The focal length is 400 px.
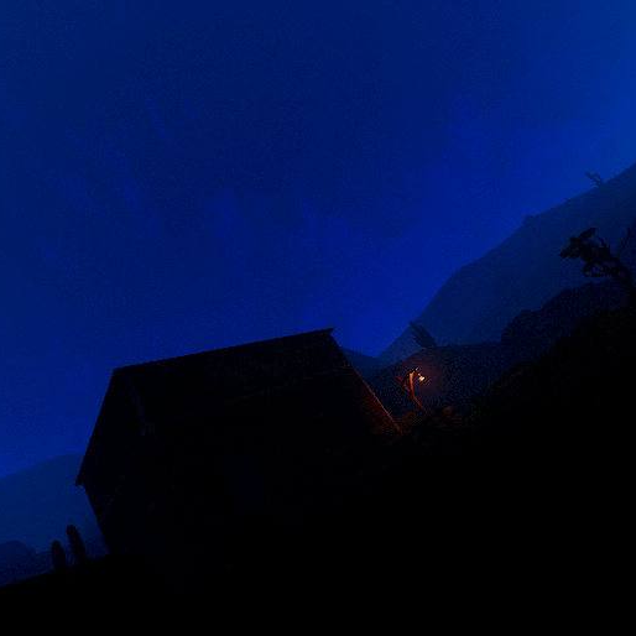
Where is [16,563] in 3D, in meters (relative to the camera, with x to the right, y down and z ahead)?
(-26.16, 21.41, 33.68)

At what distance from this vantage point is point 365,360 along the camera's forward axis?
60.8 m

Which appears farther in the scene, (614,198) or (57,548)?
(614,198)

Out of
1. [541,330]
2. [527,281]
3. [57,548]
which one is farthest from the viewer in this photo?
[527,281]

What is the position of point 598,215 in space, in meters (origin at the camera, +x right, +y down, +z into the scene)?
(41.45, -14.91, 58.87)

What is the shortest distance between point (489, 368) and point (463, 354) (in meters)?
2.72

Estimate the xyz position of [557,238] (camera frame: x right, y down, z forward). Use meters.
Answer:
(47.12, -15.47, 78.23)

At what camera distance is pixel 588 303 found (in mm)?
26944

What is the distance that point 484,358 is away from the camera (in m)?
38.0

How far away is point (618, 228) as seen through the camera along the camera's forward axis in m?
54.3

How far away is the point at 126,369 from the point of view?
1259cm

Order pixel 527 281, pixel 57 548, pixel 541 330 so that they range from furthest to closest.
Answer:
pixel 527 281 → pixel 541 330 → pixel 57 548

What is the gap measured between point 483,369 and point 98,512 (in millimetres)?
31122

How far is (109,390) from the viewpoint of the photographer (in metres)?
13.0

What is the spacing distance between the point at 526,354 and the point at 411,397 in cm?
1549

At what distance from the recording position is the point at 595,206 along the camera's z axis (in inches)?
2960

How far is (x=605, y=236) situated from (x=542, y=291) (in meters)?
10.5

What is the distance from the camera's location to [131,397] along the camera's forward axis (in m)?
12.3

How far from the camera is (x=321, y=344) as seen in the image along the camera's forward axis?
1902cm

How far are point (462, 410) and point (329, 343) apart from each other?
1164 centimetres

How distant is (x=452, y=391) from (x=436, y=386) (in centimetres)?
146

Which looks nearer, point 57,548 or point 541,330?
point 57,548
